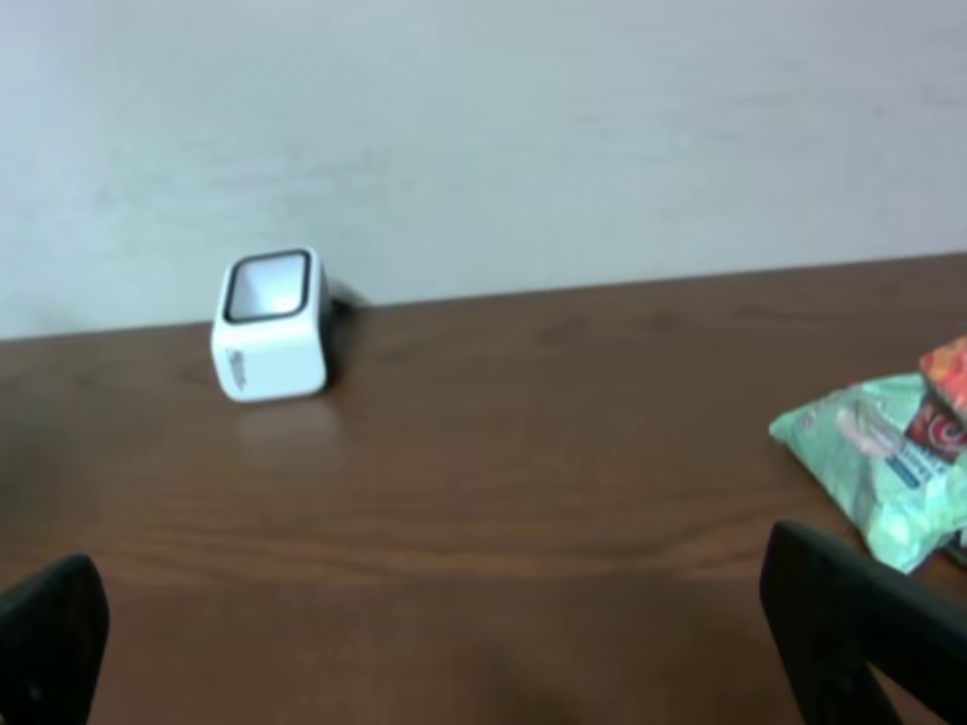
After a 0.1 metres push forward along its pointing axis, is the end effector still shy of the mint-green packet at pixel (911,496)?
Yes.
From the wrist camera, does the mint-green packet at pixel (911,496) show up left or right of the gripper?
right
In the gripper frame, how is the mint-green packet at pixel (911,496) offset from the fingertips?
Right 0.229 metres / down 0.111 metres / forward 0.177 metres.
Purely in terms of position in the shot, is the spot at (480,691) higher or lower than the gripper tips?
Lower.
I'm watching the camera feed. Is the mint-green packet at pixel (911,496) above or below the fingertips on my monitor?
Above.
